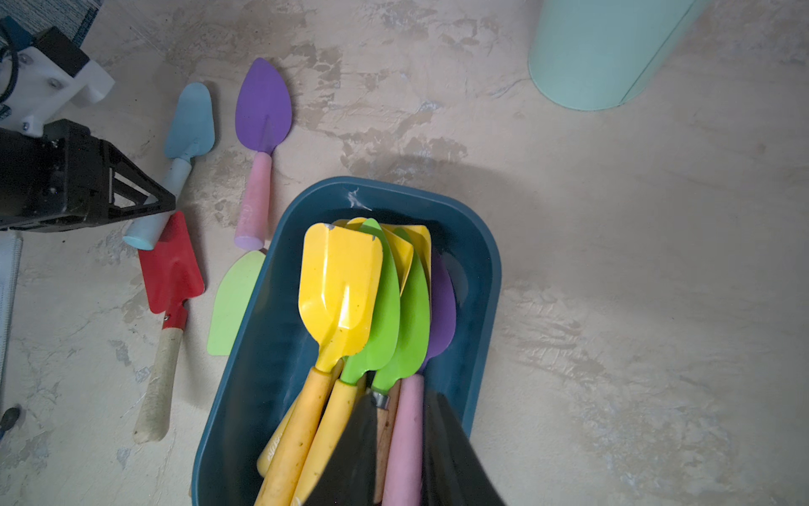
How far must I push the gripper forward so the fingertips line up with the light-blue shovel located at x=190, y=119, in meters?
About 0.312 meters.

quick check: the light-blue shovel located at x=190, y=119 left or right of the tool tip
Left.

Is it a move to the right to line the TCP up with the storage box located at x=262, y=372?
No.

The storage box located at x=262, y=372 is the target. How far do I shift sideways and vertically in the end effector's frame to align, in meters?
0.110 meters to the left; 0.093 meters down.

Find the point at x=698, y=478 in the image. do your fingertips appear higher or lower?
Higher.

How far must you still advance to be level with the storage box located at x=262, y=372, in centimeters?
About 9.8 centimeters.

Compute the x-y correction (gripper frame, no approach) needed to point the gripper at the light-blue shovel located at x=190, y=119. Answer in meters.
0.258 meters to the left; 0.067 meters up.

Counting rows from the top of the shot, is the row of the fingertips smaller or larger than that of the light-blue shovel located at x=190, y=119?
Larger.

